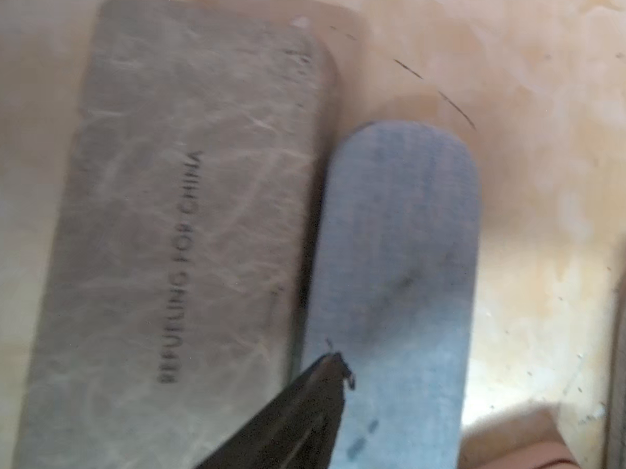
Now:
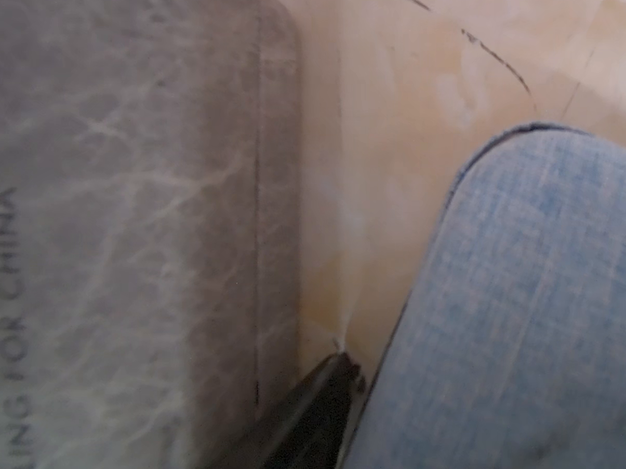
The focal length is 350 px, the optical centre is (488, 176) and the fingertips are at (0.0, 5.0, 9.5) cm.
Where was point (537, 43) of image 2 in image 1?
[481, 105]
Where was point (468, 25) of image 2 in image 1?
[444, 90]
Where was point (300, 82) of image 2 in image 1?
[339, 109]
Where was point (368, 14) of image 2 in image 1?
[384, 76]
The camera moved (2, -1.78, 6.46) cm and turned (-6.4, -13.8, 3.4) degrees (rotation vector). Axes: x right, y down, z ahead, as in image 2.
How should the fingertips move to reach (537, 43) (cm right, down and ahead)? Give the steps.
In image 1: (481, 105)
Lens distortion: small
Without the rotation = (481, 105) rotated by (6.4, 13.8, -3.4) degrees = (562, 59)
Disparity in x = 562 - 537 = 25 px
Pixels from centre = 562 - 488 = 74 px
Depth = (focal length * move right - pixels from centre * move ahead) / disparity = (350 * 2 - 74 * 6.46) / 25 = (700 - 478.04) / 25 = 221.96 / 25 = 8.9 cm
Right of the camera: about 1.2 cm
Down from the camera: about -3.2 cm
From the fingertips = (right, down, depth) - fingertips = (1.2, -3.2, 8.9) - (0.0, 5.0, 9.5) = (1.2, -8.2, -0.6) cm
Between the fingers? no
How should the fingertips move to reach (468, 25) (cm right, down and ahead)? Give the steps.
In image 1: (444, 90)
Lens distortion: small
Without the rotation = (444, 90) rotated by (6.4, 13.8, -3.4) degrees = (522, 48)
Disparity in x = 522 - 468 = 54 px
Pixels from centre = 522 - 488 = 34 px
Depth = (focal length * move right - pixels from centre * move ahead) / disparity = (350 * 2 - 34 * 6.46) / 54 = (700 - 219.64) / 54 = 480.36 / 54 = 8.9 cm
Right of the camera: about -0.5 cm
Down from the camera: about -3.6 cm
From the fingertips = (right, down, depth) - fingertips = (-0.5, -3.6, 8.9) - (0.0, 5.0, 9.5) = (-0.5, -8.6, -0.6) cm
Between the fingers? no
